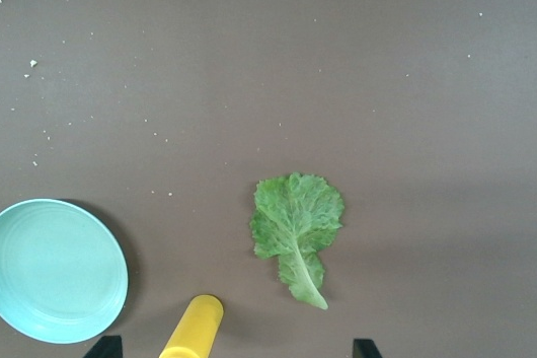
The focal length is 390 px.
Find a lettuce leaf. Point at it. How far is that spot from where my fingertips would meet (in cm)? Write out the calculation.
Where the fingertips would meet: at (241, 347), depth ≈ 16.4 cm
Lettuce leaf: at (294, 227), depth ≈ 47.9 cm
Ahead = object depth − fingertip depth = 47.9 − 16.4 = 31.5 cm
Right of the fingertips ≈ 4.4 cm
Down from the fingertips ≈ -3.2 cm
Total distance = √(ahead² + right² + down²) = √(31.5² + 4.4² + (-3.2)²) = 32.0 cm
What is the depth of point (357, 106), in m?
0.466
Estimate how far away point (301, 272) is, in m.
0.482
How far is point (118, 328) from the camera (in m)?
0.543
